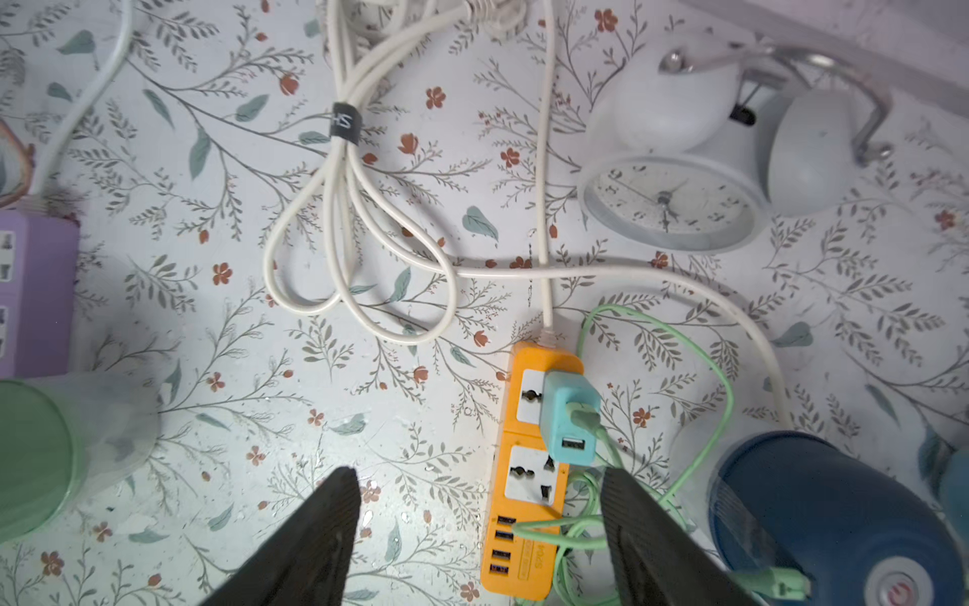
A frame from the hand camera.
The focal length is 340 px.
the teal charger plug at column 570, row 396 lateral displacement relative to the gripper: Right 1.9 inches.
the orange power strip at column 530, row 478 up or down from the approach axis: Down.
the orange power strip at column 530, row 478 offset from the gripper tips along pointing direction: 3.8 inches.
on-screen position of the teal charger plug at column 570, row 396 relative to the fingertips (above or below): Above.
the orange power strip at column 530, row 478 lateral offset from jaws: Right 1.3 inches.
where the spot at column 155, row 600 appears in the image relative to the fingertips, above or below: Below.
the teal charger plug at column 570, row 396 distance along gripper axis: 3.3 inches.
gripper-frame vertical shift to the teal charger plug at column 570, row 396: Down 1.7 inches.
